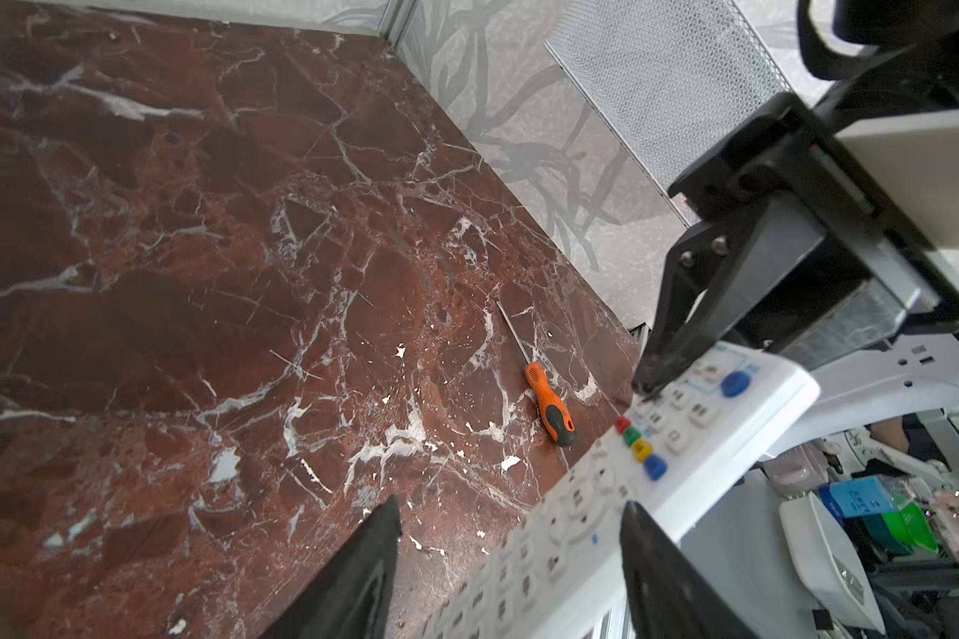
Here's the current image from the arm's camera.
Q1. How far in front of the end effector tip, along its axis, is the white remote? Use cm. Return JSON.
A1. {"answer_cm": 1.5}

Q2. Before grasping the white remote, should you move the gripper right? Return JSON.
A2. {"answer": true}

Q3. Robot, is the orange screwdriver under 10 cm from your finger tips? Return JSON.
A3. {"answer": false}

